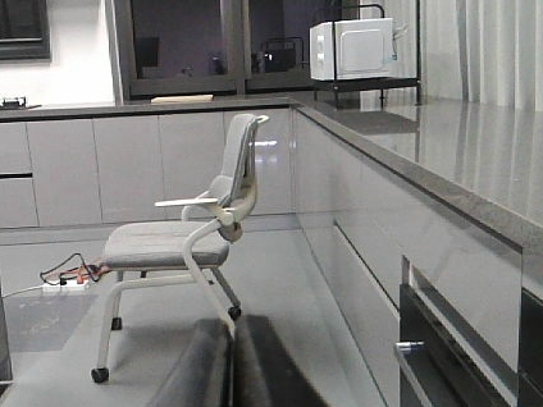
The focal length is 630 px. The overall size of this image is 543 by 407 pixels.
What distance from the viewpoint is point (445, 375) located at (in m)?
1.23

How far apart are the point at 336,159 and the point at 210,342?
2.15m

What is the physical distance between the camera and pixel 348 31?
8.819ft

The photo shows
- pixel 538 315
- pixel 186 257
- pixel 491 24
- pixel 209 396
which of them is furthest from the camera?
pixel 491 24

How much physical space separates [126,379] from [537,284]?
1.65 metres

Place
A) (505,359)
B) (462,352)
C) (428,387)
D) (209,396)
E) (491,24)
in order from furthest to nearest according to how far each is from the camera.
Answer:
1. (491,24)
2. (428,387)
3. (462,352)
4. (505,359)
5. (209,396)

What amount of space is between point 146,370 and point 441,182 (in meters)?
1.47

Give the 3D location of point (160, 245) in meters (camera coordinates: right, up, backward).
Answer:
(-0.389, -0.146, -2.206)

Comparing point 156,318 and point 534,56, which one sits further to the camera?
point 156,318

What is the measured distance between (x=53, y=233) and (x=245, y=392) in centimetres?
397.1

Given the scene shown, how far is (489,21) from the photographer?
247.3cm

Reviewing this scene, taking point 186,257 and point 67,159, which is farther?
point 67,159

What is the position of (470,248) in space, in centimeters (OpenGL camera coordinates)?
(31.2, -7.2, -102.6)

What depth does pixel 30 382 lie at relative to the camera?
213.6 centimetres

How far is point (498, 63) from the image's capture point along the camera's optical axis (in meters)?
2.40

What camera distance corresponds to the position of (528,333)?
2.788ft

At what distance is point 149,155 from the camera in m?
3.77

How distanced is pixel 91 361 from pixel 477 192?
1.73m

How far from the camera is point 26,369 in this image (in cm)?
223.6

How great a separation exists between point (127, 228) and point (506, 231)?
1811mm

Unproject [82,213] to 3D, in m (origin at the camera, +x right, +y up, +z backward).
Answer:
(-1.156, -0.058, -3.825)

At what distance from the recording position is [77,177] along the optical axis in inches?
148.42

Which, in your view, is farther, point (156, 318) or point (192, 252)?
point (156, 318)
